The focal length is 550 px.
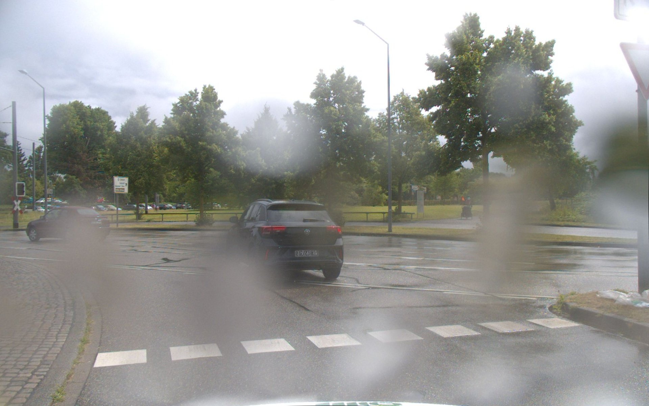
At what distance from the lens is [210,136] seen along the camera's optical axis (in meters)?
36.5

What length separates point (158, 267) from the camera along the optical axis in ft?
43.4

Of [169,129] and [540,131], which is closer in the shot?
[540,131]

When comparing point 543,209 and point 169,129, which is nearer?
point 169,129

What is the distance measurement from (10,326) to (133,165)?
43.9m

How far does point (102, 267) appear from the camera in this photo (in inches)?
511

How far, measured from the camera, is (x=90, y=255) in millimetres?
16217

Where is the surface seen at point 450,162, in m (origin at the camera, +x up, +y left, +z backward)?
(1.78, -6.02, -27.33)

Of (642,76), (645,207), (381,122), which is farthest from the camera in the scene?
(381,122)

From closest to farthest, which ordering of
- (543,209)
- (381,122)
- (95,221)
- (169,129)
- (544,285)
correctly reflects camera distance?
(544,285) < (95,221) < (169,129) < (381,122) < (543,209)

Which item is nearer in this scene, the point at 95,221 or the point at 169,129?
the point at 95,221

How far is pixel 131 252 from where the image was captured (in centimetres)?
1739

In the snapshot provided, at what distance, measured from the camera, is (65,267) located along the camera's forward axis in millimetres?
13372

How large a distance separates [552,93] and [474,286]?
54.5ft

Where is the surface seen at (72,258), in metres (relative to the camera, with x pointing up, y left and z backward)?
(-1.58, 7.26, -15.38)

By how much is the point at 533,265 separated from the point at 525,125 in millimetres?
10785

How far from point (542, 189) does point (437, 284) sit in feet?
159

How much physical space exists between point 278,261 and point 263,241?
0.43 meters

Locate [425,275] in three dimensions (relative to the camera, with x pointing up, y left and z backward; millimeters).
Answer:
(-1527, -2019, -11484)

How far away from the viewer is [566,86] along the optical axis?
26.2 m

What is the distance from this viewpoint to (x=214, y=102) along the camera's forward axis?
3795 cm

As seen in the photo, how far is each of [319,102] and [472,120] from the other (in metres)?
8.99

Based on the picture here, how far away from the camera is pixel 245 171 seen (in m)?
38.7
